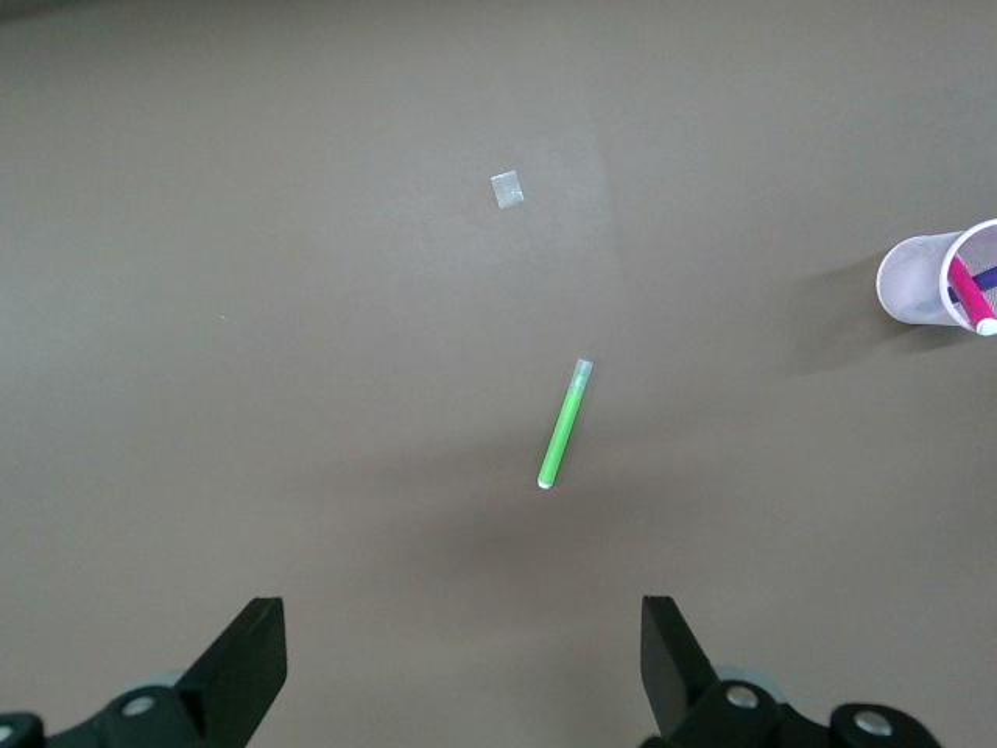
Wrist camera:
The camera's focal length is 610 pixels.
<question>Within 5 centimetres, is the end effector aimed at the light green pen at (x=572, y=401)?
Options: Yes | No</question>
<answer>No</answer>
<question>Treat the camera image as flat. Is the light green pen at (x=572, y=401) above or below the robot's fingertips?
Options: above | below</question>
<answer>above</answer>
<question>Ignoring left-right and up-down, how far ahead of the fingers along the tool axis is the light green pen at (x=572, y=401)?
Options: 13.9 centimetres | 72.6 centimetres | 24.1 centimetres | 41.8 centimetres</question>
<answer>41.8 centimetres</answer>
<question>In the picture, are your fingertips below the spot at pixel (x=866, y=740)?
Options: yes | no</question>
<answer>no</answer>
